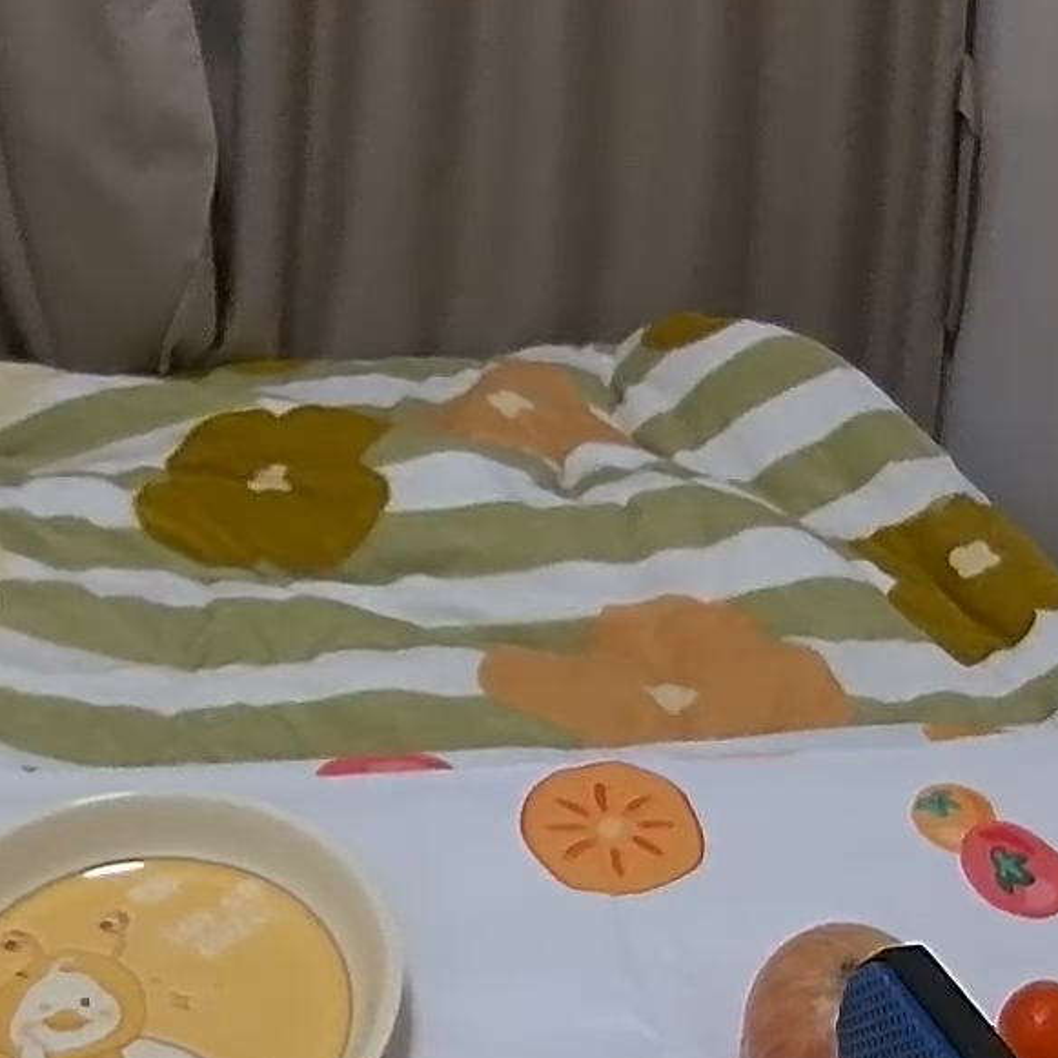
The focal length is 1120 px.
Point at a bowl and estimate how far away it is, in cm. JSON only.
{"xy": [119, 987], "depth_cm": 41.4}
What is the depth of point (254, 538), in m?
1.06
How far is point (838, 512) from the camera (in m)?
1.10
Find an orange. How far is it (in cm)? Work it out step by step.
Location: (605, 822)
Opposite edges: (521, 828), (701, 828)
Apparent size = 701 - 521 = 180 px
Actual size: about 8.3 cm
Depth = focal length * actual size / apparent size = 1120 * 8.3 / 180 = 51.6 cm
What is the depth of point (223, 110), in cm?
124.7
